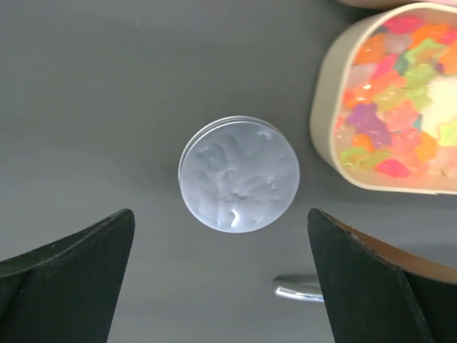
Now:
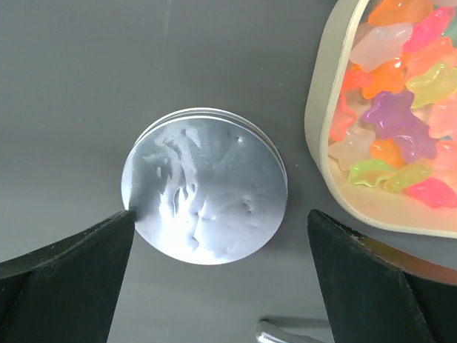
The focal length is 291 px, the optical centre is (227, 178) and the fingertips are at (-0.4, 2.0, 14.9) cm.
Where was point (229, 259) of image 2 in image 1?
[258, 227]
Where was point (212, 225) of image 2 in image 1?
[245, 201]
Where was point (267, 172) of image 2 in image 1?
[284, 159]
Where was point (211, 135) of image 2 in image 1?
[245, 134]
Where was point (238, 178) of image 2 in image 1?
[265, 165]
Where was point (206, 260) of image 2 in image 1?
[241, 229]
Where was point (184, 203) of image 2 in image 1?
[225, 186]
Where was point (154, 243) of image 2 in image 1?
[203, 218]
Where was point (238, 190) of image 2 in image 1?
[264, 174]
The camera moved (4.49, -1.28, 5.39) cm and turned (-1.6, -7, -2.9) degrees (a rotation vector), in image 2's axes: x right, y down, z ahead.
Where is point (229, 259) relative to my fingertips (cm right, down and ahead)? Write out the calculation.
In image 1: (258, 227)
Lens distortion: small
Without the rotation = (258, 227) rotated by (1.6, 7, 2.9) degrees = (292, 222)
Disparity in x = 292 - 229 = 63 px
Pixels from centre = 292 - 227 = 65 px
Depth = (focal length · move right - pixels from centre · move ahead) / disparity = (291 · 4.49 - 65 · 5.39) / 63 = (1306.59 - 350.35) / 63 = 956.24 / 63 = 15.2 cm
Right of the camera = (x - centre x) · depth / focal length = (229 - 227) · 15.2 / 291 = 0.1 cm
Down from the camera = (y - centre y) · depth / focal length = (259 - 178) · 15.2 / 291 = 4.2 cm
From the fingertips = (right, down, depth) - fingertips = (0.1, 4.2, 15.2) - (-0.4, 2.0, 14.9) = (0.5, 2.2, 0.3) cm
Between the fingers? maybe
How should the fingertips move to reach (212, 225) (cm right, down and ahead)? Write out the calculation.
In image 1: (245, 201)
Lens distortion: small
Without the rotation = (245, 201) rotated by (1.6, 7, 2.9) degrees = (280, 195)
Disparity in x = 280 - 212 = 68 px
Pixels from centre = 280 - 227 = 53 px
Depth = (focal length · move right - pixels from centre · move ahead) / disparity = (291 · 4.49 - 53 · 5.39) / 68 = (1306.59 - 285.67) / 68 = 1020.92 / 68 = 15.0 cm
Right of the camera = (x - centre x) · depth / focal length = (212 - 227) · 15.0 / 291 = -0.8 cm
Down from the camera = (y - centre y) · depth / focal length = (225 - 178) · 15.0 / 291 = 2.4 cm
From the fingertips = (right, down, depth) - fingertips = (-0.8, 2.4, 15.0) - (-0.4, 2.0, 14.9) = (-0.4, 0.4, 0.1) cm
Between the fingers? yes
